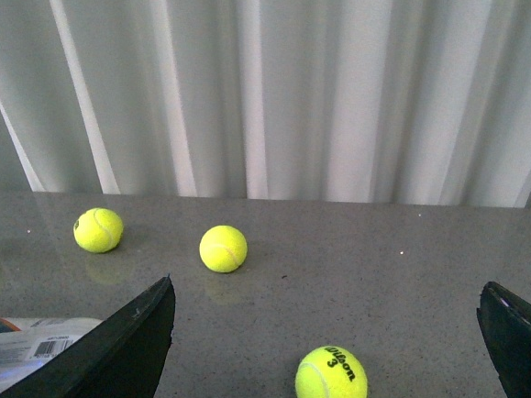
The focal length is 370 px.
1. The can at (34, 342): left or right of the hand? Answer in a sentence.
For alignment with the can at (34, 342), the direction of travel is left.
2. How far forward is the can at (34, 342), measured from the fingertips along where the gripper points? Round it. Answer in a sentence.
Only counting the approach direction, the can at (34, 342) is forward of the fingertip plane by 6 inches.
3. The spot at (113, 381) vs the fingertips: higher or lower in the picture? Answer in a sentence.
In the picture, the spot at (113, 381) appears lower than the fingertips.
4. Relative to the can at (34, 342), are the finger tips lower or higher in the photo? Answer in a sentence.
In the photo, the finger tips appear higher than the can at (34, 342).
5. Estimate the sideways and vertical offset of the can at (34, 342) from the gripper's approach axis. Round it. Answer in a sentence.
The alignment correction needed for the can at (34, 342) in gripper coordinates is 9 inches left and 8 inches down.
